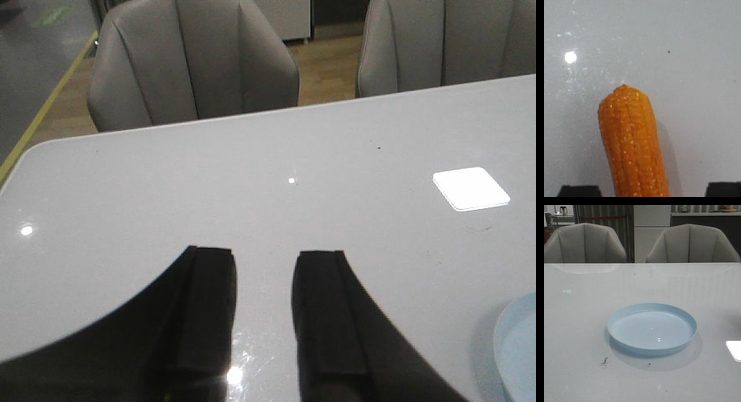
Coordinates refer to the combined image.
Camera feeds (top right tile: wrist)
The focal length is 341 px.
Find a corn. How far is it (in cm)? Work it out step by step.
Position in the image: (637, 174)
Edges: (614, 185), (666, 173)
Size in pixels = √((666 − 614)² + (185 − 173)²) = 53 px
True size ≈ 3.9 cm
Distance from the camera = focal length × true size ÷ size in pixels = 341 × 3.9 ÷ 53 = 25.1 cm
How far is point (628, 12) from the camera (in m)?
0.333
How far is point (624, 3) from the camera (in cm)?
33.7
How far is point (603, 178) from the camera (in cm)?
28.8
